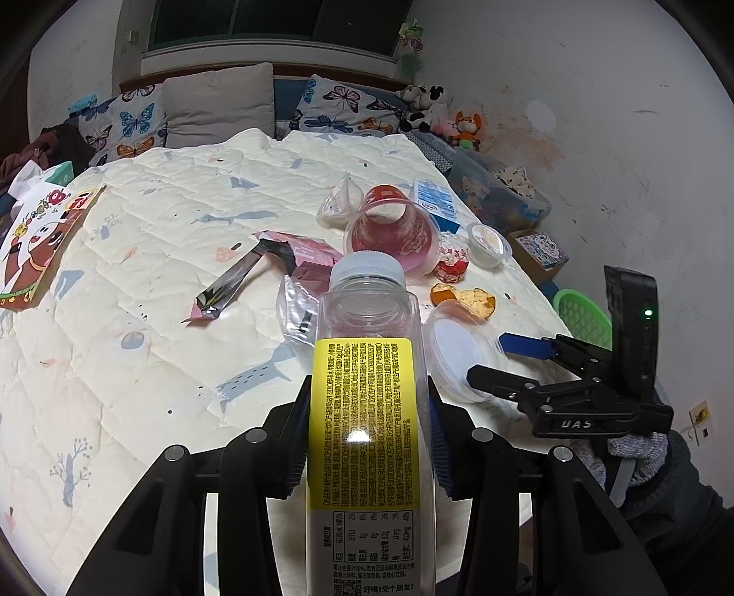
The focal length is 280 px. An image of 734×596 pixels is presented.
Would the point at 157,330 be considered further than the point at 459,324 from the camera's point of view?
No

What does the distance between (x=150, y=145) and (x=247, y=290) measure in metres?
1.448

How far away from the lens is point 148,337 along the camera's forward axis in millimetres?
184

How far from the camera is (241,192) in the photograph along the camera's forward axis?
334mm

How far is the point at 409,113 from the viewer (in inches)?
55.80

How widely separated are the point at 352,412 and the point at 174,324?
19.3cm

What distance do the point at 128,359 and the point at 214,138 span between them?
1392mm

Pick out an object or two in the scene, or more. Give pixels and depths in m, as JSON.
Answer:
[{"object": "bottle", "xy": [367, 366], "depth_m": 0.097}]

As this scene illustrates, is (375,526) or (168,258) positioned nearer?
(375,526)

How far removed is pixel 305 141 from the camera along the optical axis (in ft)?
1.565

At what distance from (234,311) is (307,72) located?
6.005 feet

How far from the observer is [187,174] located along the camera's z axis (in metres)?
0.339

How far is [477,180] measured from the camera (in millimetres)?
1008

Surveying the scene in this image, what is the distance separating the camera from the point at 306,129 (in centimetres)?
124.5

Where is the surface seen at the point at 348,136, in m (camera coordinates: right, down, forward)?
(-0.039, -0.385, 0.532)

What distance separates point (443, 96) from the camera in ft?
4.116

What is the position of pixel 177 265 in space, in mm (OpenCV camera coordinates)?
(-190, -48, 237)

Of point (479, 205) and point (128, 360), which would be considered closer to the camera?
point (128, 360)
